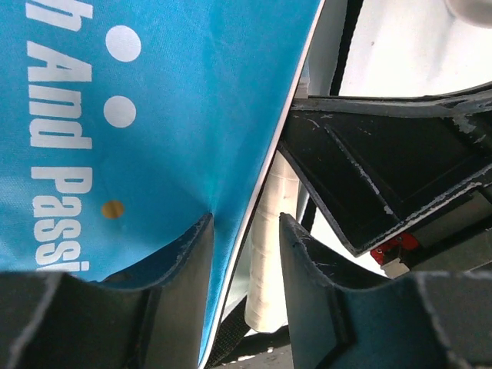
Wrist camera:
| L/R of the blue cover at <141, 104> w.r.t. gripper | left |
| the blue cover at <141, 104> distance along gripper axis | 1.8 centimetres |
